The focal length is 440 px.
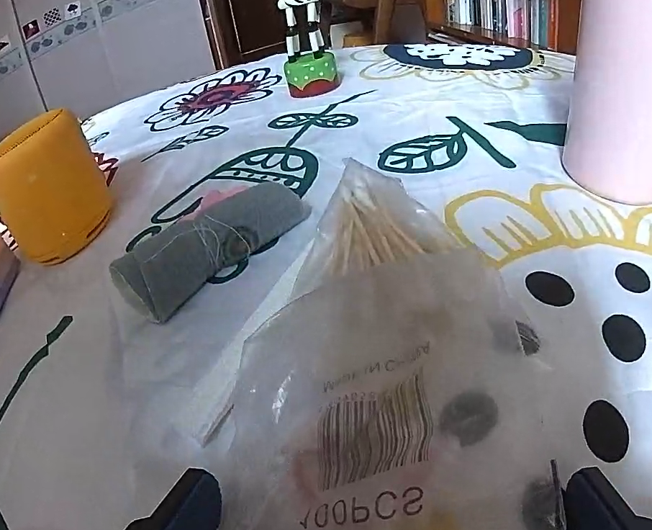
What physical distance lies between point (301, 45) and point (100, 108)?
11.436 feet

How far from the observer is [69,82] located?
292.8cm

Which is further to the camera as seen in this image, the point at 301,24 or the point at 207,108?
the point at 207,108

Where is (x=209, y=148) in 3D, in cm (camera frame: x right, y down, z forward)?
(-8.6, -8.6, 31.1)

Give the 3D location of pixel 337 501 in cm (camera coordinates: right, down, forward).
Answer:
(0.2, 6.4, 10.9)

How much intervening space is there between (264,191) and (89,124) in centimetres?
48.7

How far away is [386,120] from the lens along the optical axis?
0.293m

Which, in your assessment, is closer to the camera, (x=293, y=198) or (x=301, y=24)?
(x=293, y=198)

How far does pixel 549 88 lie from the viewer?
1.065 ft

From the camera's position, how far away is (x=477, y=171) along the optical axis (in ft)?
0.731

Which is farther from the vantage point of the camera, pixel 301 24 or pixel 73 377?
pixel 301 24

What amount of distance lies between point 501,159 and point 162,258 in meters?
0.181

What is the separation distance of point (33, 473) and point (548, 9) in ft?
4.240

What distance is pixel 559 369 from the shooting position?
4.92 inches

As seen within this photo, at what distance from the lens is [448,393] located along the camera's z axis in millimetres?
128

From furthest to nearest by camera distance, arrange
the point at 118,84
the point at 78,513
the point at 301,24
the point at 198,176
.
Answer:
the point at 118,84, the point at 301,24, the point at 198,176, the point at 78,513

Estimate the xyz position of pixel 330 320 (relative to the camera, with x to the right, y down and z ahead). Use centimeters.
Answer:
(0.2, 1.9, 15.0)

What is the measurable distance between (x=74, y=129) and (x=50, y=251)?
0.242 feet

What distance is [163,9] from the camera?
9.323 ft

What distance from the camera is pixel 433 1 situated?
1417 mm

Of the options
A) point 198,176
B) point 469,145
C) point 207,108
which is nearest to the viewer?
point 469,145

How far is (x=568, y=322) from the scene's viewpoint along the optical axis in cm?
13.8

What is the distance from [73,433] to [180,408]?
5.1 cm
